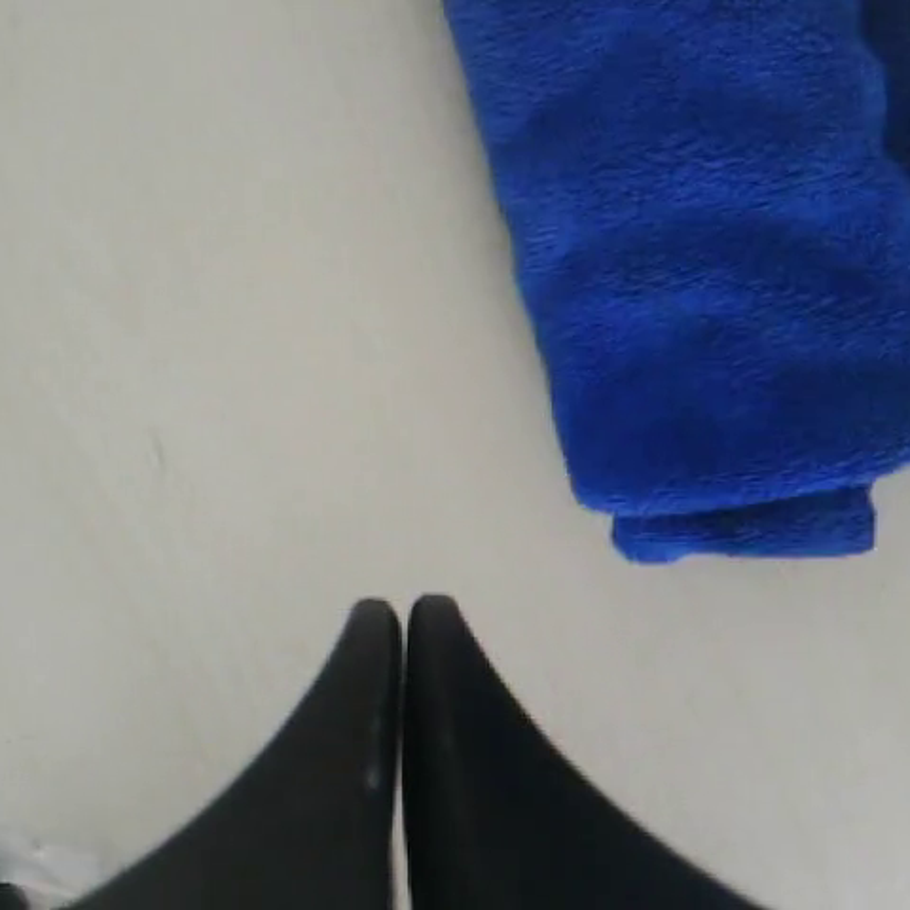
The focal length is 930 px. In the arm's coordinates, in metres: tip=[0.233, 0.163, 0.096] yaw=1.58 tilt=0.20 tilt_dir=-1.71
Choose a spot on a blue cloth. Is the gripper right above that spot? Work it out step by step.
Blue cloth: pixel (719, 266)
Where the gripper would land: (491, 417)
Offset right in the image ≈ 0.040 m
Offset up in the image ≈ 0.043 m
Image right, in the arm's axes = (cos(yaw), sin(yaw)) = (cos(1.58), sin(1.58)) = (-0.009, 1.000)
Image up, in the arm's axes = (-sin(yaw), cos(yaw)) = (-1.000, -0.009)
Move = offset right · image right + offset up · image up = 0.040 · (-0.009, 1.000) + 0.043 · (-1.000, -0.009) = (-0.043, 0.040) m
New position = tip + move = (0.233, 0.163) + (-0.043, 0.040) = (0.190, 0.203) m
Length of the move = √((-0.043)² + 0.040²) = 0.059 m
Lined up (within 0.02 m)? 0.059 ≥ 0.02, so no
